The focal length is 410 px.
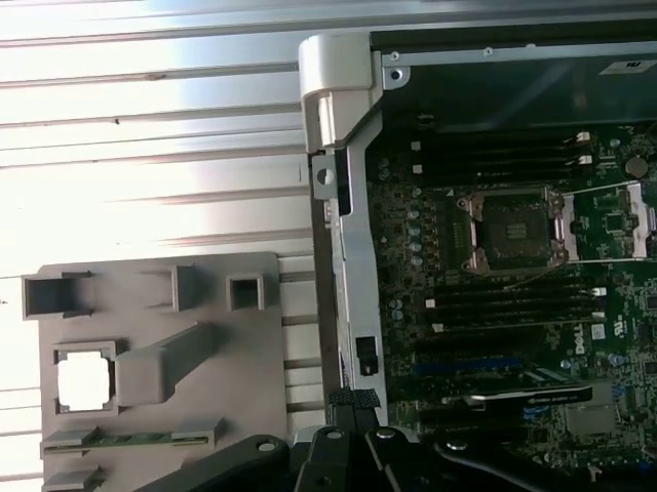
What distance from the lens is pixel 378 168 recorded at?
1.180ft

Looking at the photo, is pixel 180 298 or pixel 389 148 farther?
pixel 389 148

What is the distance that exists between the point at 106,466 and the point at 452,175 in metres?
0.403

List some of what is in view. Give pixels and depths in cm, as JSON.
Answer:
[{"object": "motherboard", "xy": [509, 233], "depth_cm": 35.9}, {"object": "cpu", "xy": [83, 380], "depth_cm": 34.5}]

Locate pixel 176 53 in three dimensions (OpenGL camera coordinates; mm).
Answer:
(-144, 186, -380)

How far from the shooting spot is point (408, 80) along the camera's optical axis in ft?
0.702

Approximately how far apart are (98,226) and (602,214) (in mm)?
461

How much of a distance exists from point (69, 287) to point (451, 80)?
14.00 inches

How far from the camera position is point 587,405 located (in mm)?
350

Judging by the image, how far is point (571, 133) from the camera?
1.190 ft

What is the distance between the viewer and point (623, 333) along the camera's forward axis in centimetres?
36.1

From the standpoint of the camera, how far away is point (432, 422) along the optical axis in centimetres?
35.3

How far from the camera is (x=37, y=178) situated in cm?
37.2

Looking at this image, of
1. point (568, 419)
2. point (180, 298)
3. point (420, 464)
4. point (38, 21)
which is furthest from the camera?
point (38, 21)

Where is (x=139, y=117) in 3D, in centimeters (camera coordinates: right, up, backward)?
(-17.7, 12.5, -37.7)

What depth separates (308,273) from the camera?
375 mm

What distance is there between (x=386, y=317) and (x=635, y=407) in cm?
23.9

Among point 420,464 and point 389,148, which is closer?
point 420,464
